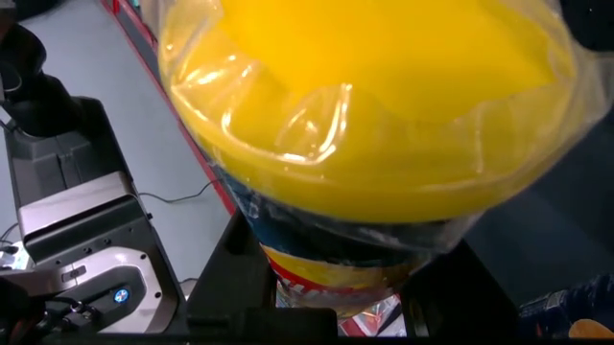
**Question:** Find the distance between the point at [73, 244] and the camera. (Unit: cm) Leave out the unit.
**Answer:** 44.0

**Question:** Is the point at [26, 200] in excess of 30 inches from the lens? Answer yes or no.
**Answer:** No

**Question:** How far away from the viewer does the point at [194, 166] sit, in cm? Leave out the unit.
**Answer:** 141.6

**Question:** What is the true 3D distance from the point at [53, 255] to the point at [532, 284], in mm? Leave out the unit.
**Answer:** 552

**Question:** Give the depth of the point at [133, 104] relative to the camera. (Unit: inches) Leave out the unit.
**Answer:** 63.9

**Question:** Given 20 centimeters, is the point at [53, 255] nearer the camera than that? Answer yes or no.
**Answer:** No

